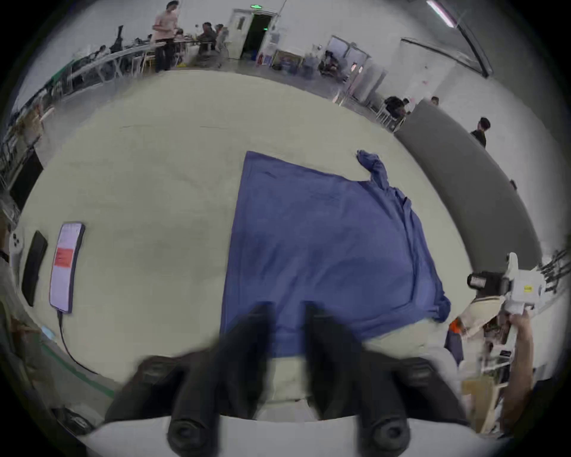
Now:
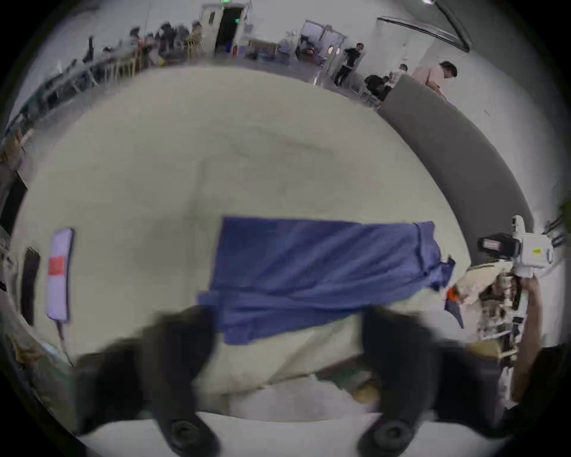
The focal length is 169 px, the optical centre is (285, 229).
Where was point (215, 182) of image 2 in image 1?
[226, 197]
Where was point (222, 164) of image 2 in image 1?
[236, 179]
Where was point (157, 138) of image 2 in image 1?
[174, 144]
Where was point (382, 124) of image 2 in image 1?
[398, 148]
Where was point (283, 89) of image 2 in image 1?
[303, 105]
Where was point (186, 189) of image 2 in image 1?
[197, 200]
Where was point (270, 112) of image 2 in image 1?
[288, 128]
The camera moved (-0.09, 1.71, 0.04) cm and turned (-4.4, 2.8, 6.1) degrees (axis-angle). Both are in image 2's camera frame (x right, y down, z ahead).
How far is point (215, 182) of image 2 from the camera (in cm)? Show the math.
Same point in image 1: (226, 197)
Lens distortion: too large to triangulate
Depth by eye ≈ 28.1 cm
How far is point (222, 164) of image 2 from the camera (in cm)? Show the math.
Same point in image 1: (236, 179)
Lens distortion: too large to triangulate
Depth by eye ≈ 30.6 cm
